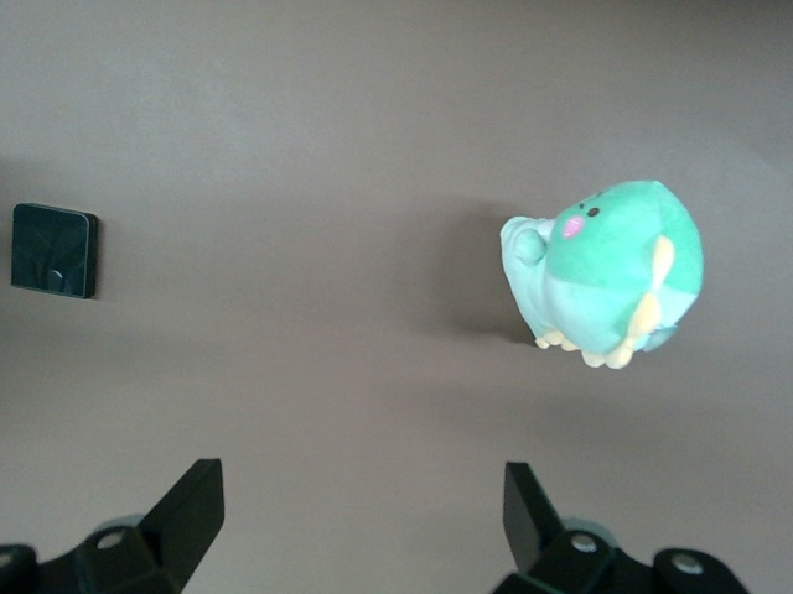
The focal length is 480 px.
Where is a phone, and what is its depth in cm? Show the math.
Location: (56, 251)
Edge pixels: (51, 292), (57, 208)
Apparent span = sqrt((57 - 51)**2 + (292 - 208)**2) = 84 px
Real span ~ 8.3 cm
Distance = focal length * real span / apparent span = 480 * 8.3 / 84 = 47.4 cm
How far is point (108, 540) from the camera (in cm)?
11.0
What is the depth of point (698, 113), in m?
0.462
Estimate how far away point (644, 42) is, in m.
0.450
